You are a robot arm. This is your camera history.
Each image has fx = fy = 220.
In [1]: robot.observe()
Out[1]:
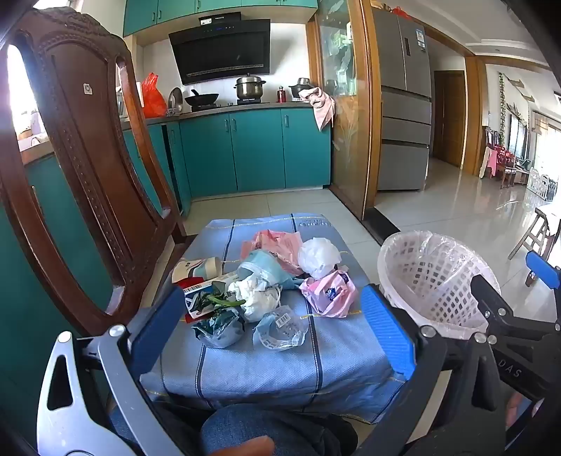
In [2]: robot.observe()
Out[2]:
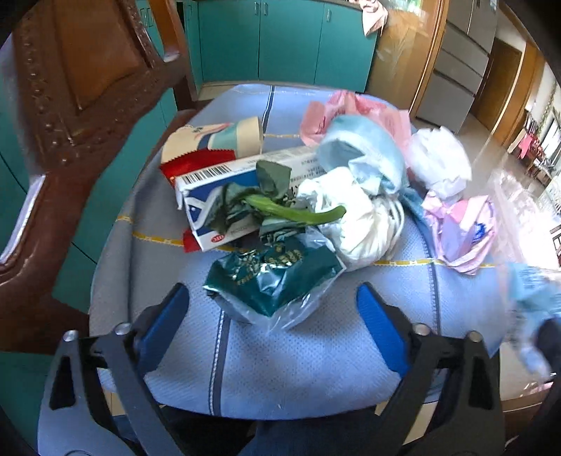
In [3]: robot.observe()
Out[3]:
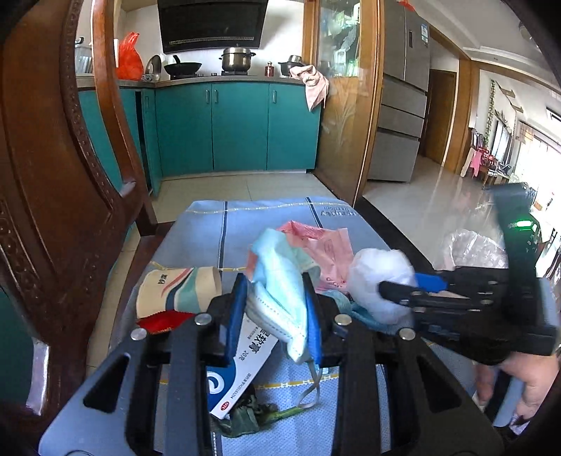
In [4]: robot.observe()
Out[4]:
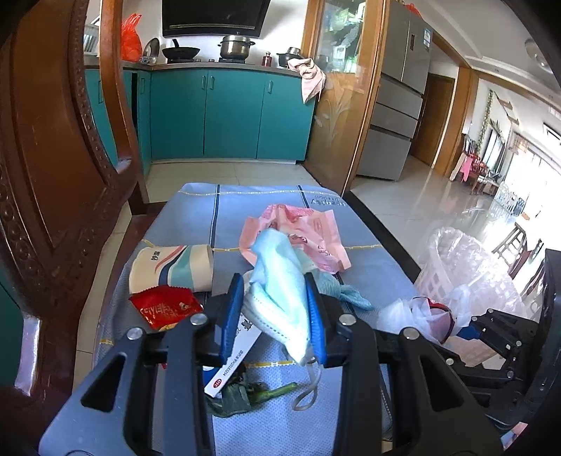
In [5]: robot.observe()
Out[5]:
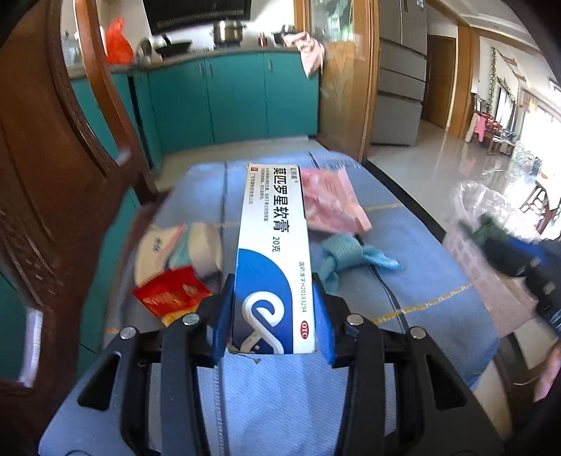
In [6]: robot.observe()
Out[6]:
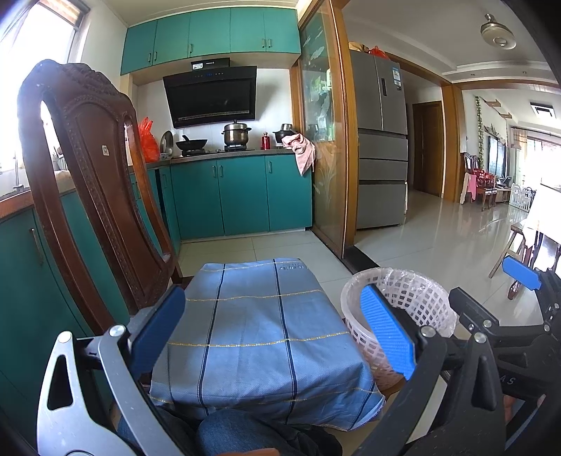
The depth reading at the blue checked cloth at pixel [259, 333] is 16.2 inches.
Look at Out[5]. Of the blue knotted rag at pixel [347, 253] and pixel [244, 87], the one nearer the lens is the blue knotted rag at pixel [347, 253].
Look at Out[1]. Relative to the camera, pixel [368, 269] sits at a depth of 39.9 inches.
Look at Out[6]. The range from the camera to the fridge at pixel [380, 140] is 69.0 inches.
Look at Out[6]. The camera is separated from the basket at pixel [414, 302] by 18.3 inches.
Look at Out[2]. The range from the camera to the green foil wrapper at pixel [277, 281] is 3.6 inches.
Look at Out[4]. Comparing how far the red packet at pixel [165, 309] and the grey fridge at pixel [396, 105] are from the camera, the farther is the grey fridge.
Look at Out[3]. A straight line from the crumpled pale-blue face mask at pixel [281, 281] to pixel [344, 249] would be 6.1 inches long.
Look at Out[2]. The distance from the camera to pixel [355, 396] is 3.9 inches.
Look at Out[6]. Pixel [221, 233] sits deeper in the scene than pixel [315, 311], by 59.1 inches.
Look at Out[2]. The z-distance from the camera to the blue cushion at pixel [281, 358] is 4.5 inches.
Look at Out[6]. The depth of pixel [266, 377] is 12.0 inches.
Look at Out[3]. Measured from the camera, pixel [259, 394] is 5.8 inches away.
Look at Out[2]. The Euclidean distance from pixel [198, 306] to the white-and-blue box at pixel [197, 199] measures 2.8 inches.
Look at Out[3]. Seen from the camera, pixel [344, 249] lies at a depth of 9.5 inches.
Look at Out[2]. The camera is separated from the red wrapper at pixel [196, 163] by 6.1 inches.
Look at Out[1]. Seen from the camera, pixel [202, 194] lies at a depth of 72.6 inches.
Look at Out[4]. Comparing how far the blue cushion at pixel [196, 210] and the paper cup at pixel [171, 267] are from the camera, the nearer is the paper cup.
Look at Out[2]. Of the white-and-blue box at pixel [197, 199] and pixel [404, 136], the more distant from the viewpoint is pixel [404, 136].
